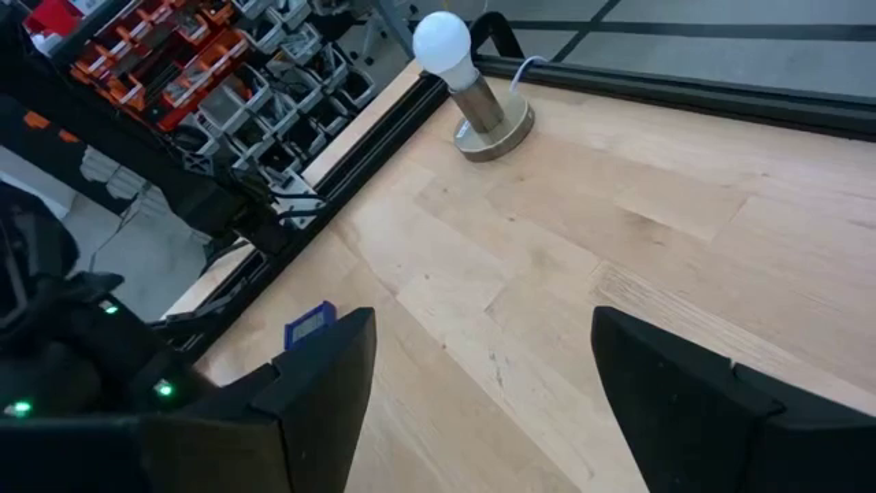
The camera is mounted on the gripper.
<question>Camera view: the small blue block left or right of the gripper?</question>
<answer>Left, I think.</answer>
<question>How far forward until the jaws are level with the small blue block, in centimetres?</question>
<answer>Around 33.3 centimeters to go.</answer>
